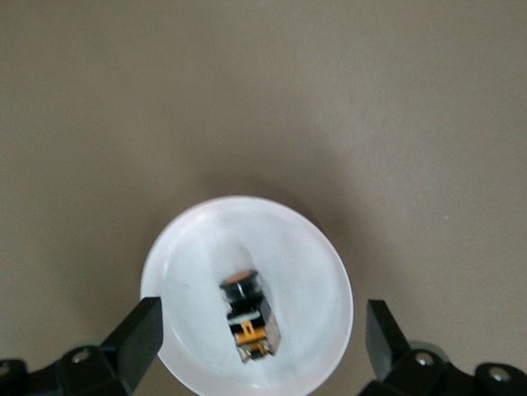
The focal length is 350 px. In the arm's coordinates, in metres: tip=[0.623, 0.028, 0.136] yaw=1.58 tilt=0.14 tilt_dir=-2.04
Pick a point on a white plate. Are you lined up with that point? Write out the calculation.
White plate: pixel (231, 234)
Going straight down, the gripper lands at: (295, 242)
Error right in the image ~ -0.057 m
Error up in the image ~ 0.007 m
Image right, in the arm's axes = (cos(yaw), sin(yaw)) = (cos(1.58), sin(1.58)) = (-0.009, 1.000)
Image up, in the arm's axes = (-sin(yaw), cos(yaw)) = (-1.000, -0.009)
Move = error right * image right + error up * image up = -0.057 * (-0.009, 1.000) + 0.007 * (-1.000, -0.009) = (-0.006, -0.057) m
Goal = tip + move = (0.623, 0.028) + (-0.006, -0.057) = (0.617, -0.029) m
Length of the move = sqrt((-0.006)**2 + (-0.057)**2) = 0.057 m
Lined up (within 0.02 m)? 0.057 >= 0.02, so no
